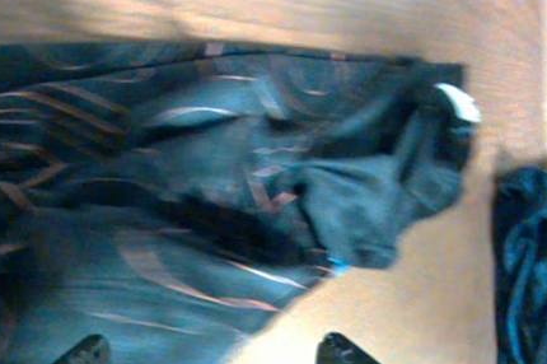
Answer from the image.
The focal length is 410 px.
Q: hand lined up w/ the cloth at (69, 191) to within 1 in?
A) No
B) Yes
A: A
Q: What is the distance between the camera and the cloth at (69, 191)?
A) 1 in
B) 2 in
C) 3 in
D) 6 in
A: D
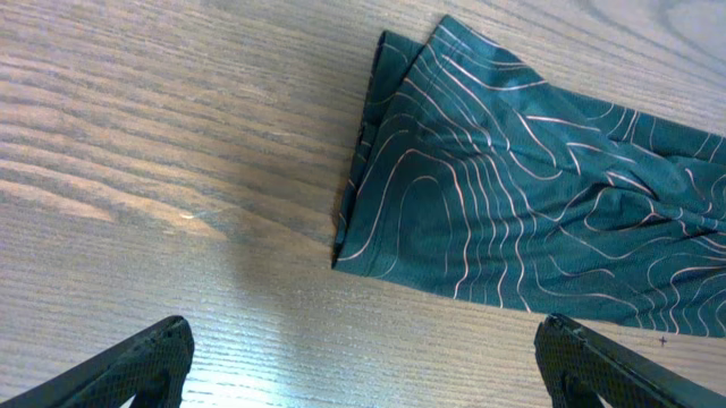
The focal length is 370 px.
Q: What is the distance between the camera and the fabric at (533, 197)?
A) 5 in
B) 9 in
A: B
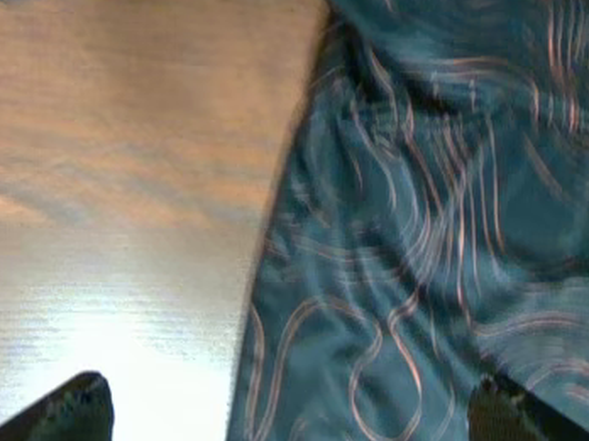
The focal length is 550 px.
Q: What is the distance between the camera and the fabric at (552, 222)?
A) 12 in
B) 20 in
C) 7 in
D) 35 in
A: A
